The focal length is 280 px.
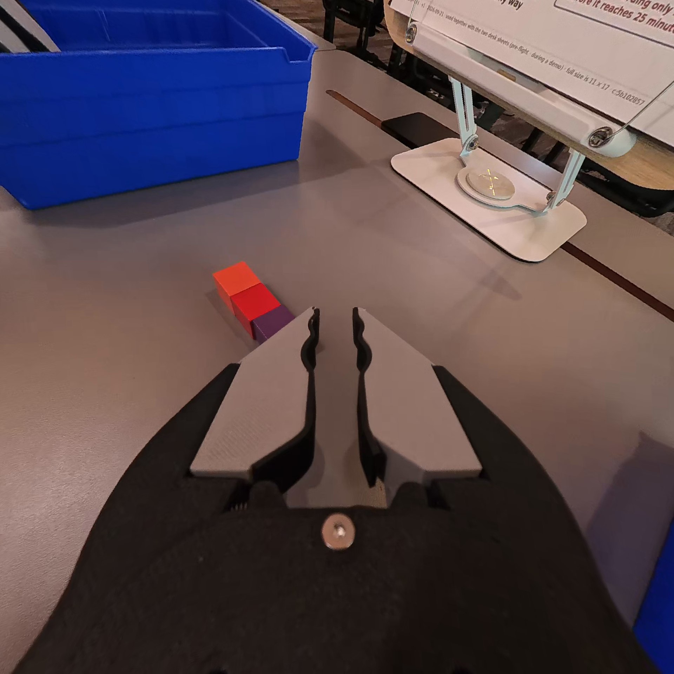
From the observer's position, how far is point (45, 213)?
0.803ft

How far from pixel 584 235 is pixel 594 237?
1.2 centimetres

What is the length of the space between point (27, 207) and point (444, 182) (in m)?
0.42

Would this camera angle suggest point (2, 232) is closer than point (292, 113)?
Yes

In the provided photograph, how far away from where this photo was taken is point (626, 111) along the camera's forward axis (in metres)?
0.18

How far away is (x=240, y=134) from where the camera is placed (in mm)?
285

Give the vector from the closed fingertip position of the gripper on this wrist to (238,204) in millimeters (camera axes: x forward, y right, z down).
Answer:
(135, -100, -121)

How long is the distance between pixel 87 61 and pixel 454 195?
0.35 m

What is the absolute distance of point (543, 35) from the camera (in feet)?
0.66

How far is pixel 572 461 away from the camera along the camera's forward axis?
194 millimetres

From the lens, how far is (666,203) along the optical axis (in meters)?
1.24

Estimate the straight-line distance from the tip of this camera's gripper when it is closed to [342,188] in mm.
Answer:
235

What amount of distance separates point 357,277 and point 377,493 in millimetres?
172

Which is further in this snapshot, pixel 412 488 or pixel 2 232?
pixel 2 232

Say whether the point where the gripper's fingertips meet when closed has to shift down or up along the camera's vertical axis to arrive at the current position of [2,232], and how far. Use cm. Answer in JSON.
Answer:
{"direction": "up", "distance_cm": 7.0}

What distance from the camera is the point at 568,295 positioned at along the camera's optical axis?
0.28m

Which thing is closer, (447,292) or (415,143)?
(447,292)

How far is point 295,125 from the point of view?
0.31 m

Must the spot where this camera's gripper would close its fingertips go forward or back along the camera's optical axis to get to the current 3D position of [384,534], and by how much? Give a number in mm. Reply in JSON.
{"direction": "back", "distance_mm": 103}

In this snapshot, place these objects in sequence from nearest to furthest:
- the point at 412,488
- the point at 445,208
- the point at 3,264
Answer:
the point at 412,488 < the point at 3,264 < the point at 445,208

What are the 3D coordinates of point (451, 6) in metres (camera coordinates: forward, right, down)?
(0.235, 0.095, -0.275)

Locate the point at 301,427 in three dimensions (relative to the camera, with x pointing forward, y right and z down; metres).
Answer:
(0.073, -0.009, 0.023)

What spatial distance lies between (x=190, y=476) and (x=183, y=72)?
0.982ft

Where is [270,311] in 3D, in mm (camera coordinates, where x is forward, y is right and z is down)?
(194, -45, -17)

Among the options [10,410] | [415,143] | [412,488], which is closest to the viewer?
[412,488]

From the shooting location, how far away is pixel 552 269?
30.2 cm

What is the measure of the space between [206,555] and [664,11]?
328mm
